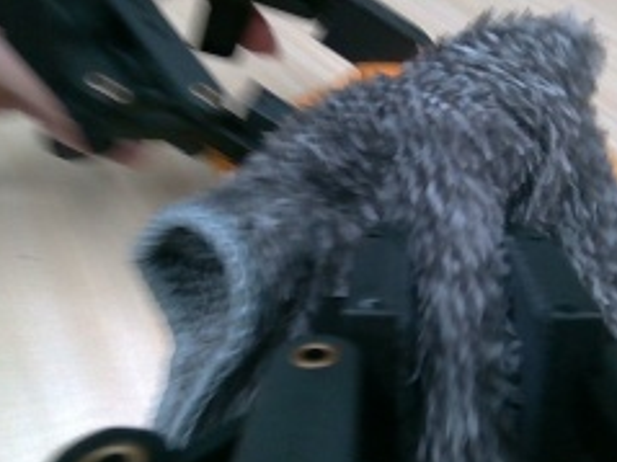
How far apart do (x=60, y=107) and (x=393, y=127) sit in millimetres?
97

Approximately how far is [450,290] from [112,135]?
0.115 meters

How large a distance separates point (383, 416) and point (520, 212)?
55 mm

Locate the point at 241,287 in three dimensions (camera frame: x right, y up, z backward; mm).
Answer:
(-11, -10, -102)

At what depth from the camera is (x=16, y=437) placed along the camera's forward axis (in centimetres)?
20.2

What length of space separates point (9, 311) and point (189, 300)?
145 millimetres

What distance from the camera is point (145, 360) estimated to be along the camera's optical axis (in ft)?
0.706

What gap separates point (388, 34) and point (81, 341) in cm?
16.0

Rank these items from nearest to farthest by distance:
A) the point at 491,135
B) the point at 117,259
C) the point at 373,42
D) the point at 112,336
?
1. the point at 491,135
2. the point at 373,42
3. the point at 112,336
4. the point at 117,259

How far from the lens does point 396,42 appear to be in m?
0.192

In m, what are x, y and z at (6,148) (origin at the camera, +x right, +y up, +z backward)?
(-0.150, 0.042, -0.307)

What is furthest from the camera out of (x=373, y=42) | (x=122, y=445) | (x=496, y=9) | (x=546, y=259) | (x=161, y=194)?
(x=496, y=9)

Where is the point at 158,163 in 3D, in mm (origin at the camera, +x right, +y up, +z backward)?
(-71, 33, -287)

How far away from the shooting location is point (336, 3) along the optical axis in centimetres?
19.0

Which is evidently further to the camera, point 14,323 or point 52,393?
point 14,323

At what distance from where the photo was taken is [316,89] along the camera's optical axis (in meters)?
0.317

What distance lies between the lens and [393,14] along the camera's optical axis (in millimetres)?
190

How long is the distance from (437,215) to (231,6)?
141mm

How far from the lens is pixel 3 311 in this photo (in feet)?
0.783

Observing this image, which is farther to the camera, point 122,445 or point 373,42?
point 373,42

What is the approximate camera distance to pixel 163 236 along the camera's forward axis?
12.2 centimetres

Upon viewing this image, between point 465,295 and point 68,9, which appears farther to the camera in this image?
point 68,9

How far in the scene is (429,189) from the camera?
4.18 inches
